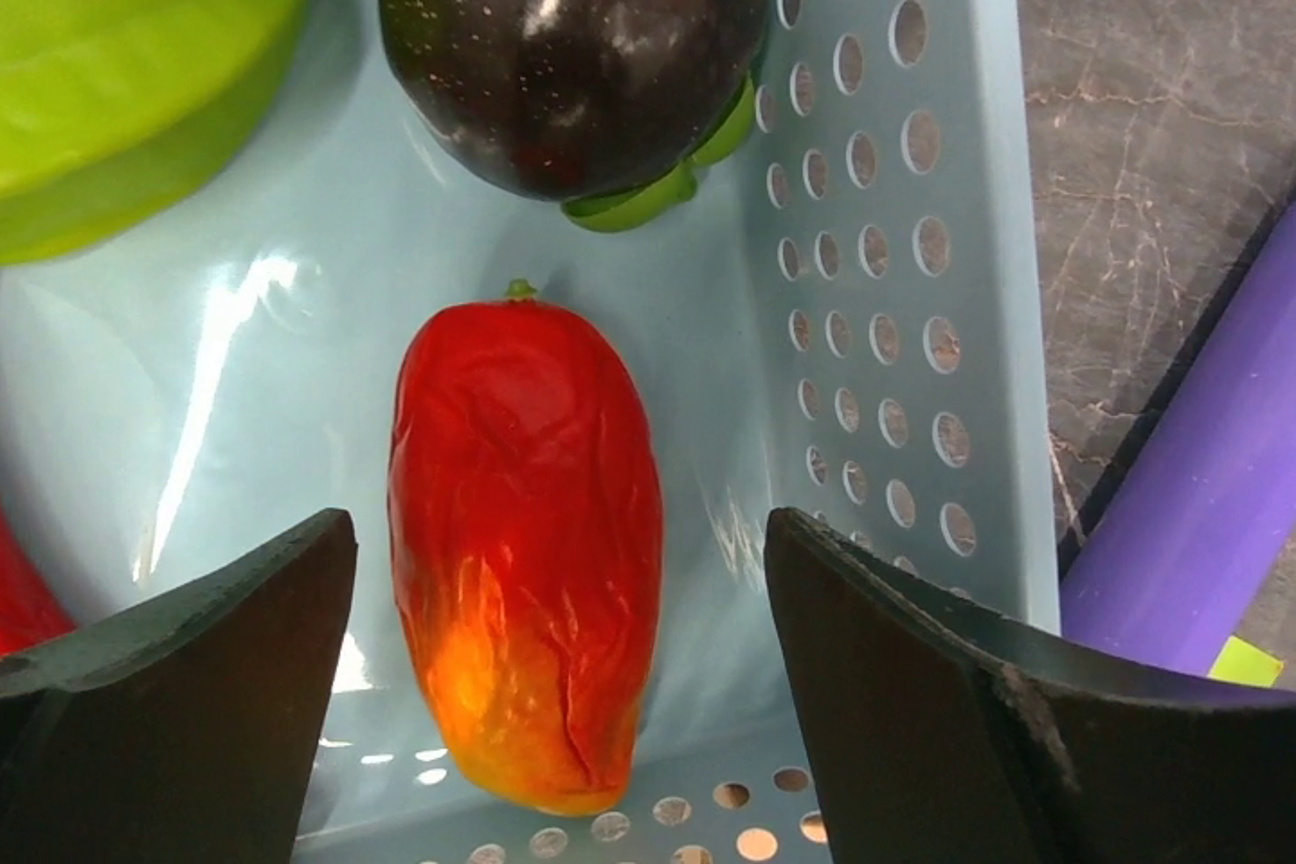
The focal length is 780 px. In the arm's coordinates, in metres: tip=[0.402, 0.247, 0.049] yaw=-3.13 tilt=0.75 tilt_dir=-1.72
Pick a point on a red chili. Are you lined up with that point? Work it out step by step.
Red chili: pixel (524, 485)
Where the gripper would land if it went straight down: (558, 522)
Error right in the picture ~ -0.007 m
Error up in the picture ~ 0.010 m
Picture right, in the arm's axes = (cos(yaw), sin(yaw)) = (cos(-3.13), sin(-3.13)) = (-1.000, -0.012)
Picture up, in the arm's axes = (-sin(yaw), cos(yaw)) = (0.012, -1.000)
Move = error right * picture right + error up * picture up = -0.007 * (-1.000, -0.012) + 0.010 * (0.012, -1.000) = (0.007, -0.010) m
Goal = tip + move = (0.402, 0.247) + (0.007, -0.010) = (0.409, 0.237) m
Length of the move = sqrt(0.007**2 + (-0.010)**2) = 0.012 m
Lined up (within 0.02 m)? 0.012 < 0.02, so yes
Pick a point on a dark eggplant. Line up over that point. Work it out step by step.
Dark eggplant: pixel (573, 90)
Where the gripper would land if it went straight down: (558, 522)
Error right in the picture ~ 0.001 m
Error up in the picture ~ 0.073 m
Picture right, in the arm's axes = (cos(yaw), sin(yaw)) = (cos(-3.13), sin(-3.13)) = (-1.000, -0.012)
Picture up, in the arm's axes = (-sin(yaw), cos(yaw)) = (0.012, -1.000)
Move = error right * picture right + error up * picture up = 0.001 * (-1.000, -0.012) + 0.073 * (0.012, -1.000) = (0.000, -0.073) m
Goal = tip + move = (0.402, 0.247) + (0.000, -0.073) = (0.402, 0.174) m
Length of the move = sqrt(0.000**2 + (-0.073)**2) = 0.073 m
Lined up to begin with (within 0.02 m)? 0.073 >= 0.02, so no
